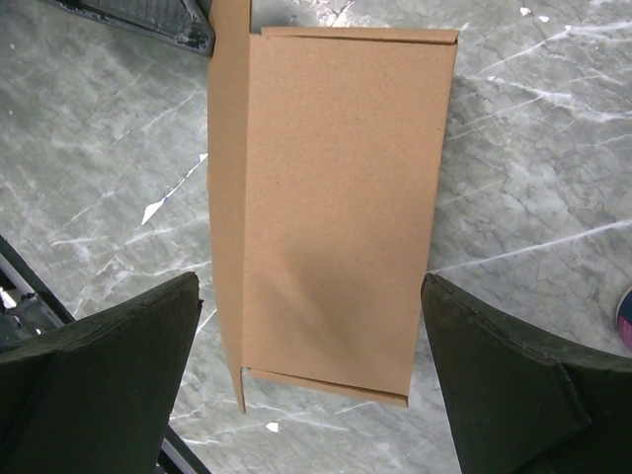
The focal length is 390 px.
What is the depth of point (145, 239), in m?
0.274
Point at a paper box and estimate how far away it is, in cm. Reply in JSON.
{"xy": [328, 116], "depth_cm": 17.4}
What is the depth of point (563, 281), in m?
0.224
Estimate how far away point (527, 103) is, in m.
0.209
